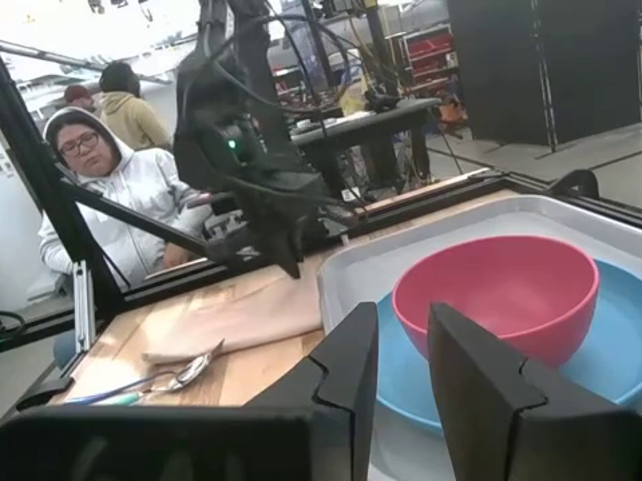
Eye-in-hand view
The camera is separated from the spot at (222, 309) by 0.66 m.
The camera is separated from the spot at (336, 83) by 1.46 m.
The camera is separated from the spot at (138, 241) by 0.86 m.
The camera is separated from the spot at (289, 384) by 0.06 m.
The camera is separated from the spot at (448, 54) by 4.24 m.
